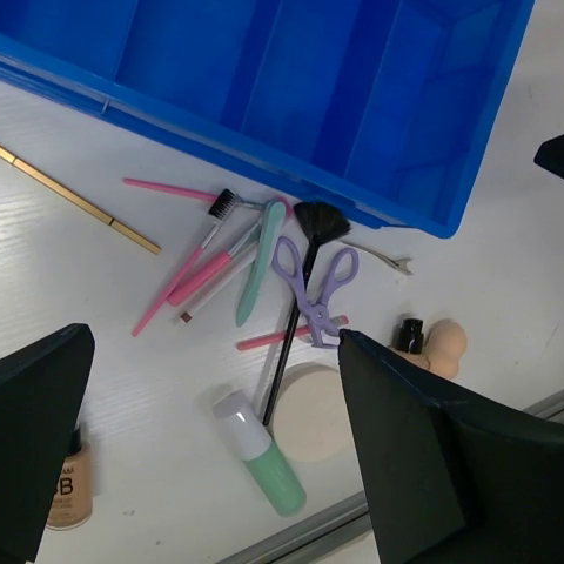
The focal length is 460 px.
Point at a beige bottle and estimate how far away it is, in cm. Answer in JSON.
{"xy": [71, 511], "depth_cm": 31.8}
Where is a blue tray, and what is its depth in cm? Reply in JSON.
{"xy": [353, 105], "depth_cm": 34.0}
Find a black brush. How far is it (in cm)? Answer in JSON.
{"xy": [323, 223], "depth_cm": 38.8}
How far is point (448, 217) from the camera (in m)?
0.332
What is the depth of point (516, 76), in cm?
43.9
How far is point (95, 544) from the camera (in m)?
0.366
